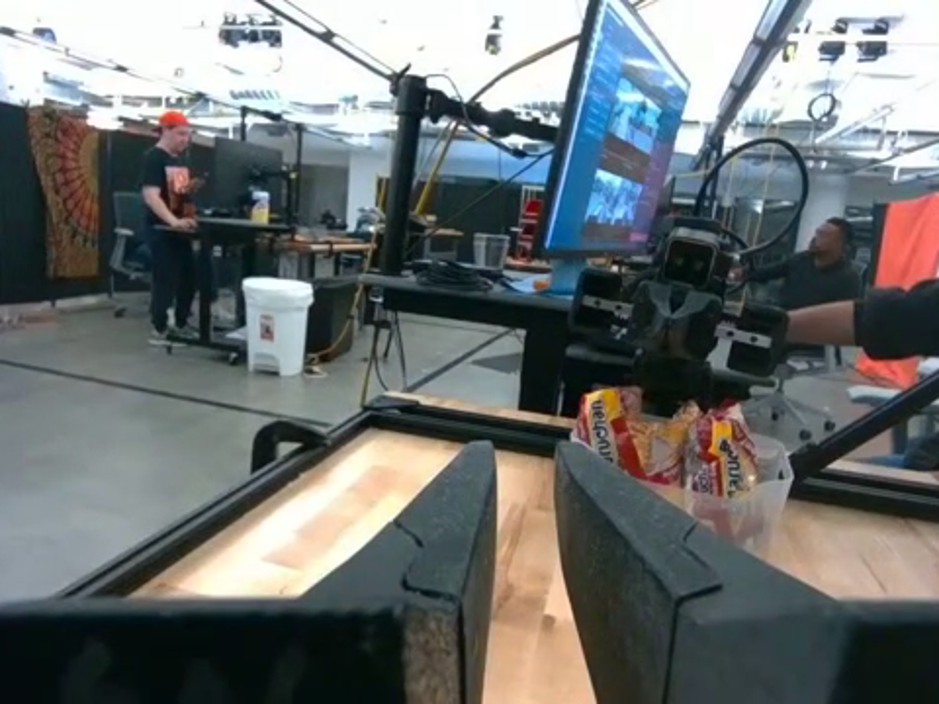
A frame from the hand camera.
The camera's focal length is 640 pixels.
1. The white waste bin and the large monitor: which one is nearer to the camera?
large monitor
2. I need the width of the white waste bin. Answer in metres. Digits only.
0.39
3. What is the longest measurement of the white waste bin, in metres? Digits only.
0.61
